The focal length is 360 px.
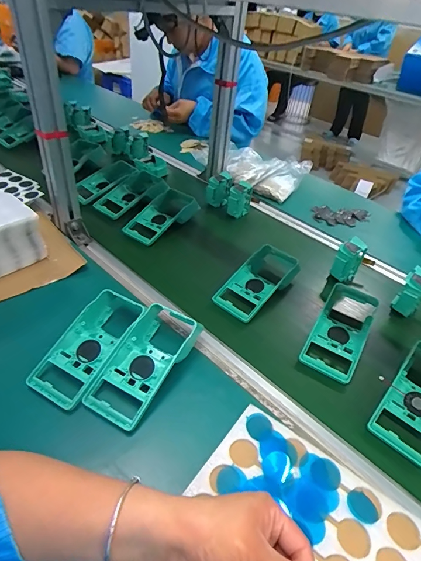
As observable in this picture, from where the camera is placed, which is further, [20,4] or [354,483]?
[20,4]

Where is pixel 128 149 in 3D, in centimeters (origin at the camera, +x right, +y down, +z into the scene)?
(-26.4, -42.0, 114.3)

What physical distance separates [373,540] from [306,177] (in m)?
0.93

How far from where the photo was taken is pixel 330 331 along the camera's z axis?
0.60 metres

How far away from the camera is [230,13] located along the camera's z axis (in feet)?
2.53

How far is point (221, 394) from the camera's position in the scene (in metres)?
0.49

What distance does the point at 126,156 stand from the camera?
1.21 m

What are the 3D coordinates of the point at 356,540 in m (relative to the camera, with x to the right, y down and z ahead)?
(0.153, 0.271, 0.370)

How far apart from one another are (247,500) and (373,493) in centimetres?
21.8

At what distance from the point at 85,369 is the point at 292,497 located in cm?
30.5

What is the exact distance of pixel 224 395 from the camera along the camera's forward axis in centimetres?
49.2

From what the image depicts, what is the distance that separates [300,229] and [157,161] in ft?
1.63

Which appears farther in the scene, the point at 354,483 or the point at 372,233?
the point at 372,233

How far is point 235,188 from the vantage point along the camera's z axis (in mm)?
899

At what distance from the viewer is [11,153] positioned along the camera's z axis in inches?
48.43

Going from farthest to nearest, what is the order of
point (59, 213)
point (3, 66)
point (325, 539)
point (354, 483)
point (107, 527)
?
point (3, 66), point (59, 213), point (354, 483), point (325, 539), point (107, 527)

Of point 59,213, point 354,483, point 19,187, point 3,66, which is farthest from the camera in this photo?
point 3,66

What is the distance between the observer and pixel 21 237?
0.64m

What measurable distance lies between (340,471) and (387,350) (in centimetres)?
28.9

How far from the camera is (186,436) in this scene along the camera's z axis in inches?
17.48

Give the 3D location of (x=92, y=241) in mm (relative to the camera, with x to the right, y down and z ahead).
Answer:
(-254, -85, 763)

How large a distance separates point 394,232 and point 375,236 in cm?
8.0

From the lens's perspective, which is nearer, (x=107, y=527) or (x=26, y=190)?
(x=107, y=527)
